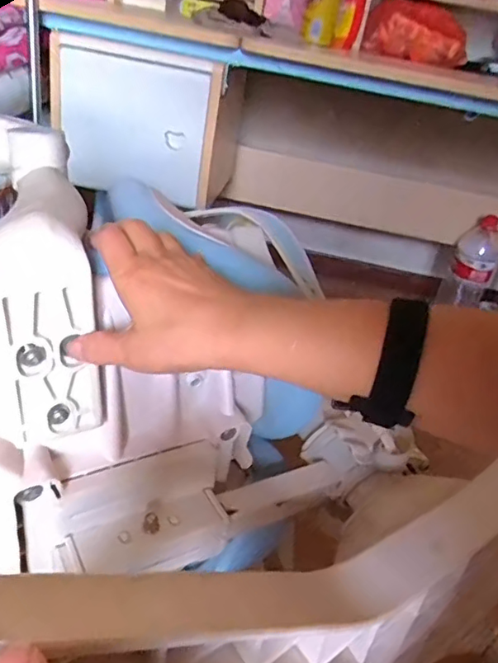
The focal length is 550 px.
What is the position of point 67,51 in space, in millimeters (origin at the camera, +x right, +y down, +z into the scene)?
(-312, -482, 935)

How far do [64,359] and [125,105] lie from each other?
74.2 cm

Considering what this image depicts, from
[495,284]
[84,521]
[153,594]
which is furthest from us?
[495,284]

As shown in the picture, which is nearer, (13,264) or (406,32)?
(13,264)

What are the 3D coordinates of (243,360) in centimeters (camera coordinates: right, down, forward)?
(-0.3, 1.7, 30.9)

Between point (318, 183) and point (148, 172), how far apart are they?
601 mm

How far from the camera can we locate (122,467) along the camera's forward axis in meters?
0.432

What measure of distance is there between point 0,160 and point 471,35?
1142 mm

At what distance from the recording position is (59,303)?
1.147 ft

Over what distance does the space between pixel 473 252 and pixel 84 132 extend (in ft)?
3.279

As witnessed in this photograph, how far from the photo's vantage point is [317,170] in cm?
144.3

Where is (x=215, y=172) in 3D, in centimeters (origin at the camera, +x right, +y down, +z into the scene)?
(-7.4, -35.8, 123.0)

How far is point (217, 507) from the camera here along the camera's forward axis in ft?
1.532

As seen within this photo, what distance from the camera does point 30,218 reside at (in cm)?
33.6

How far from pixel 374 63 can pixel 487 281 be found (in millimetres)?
654

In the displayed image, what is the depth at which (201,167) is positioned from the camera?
3.242 feet

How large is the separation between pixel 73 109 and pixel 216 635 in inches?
38.57

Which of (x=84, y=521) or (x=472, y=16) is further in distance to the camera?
(x=472, y=16)

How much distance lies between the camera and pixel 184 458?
459 mm

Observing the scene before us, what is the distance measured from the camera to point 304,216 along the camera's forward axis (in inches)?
63.62

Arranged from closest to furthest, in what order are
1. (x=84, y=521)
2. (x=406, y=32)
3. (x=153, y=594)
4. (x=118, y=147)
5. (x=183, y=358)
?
(x=153, y=594) → (x=183, y=358) → (x=84, y=521) → (x=118, y=147) → (x=406, y=32)

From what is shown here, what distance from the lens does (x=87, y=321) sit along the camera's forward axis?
1.193 feet

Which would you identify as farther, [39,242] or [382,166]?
[382,166]
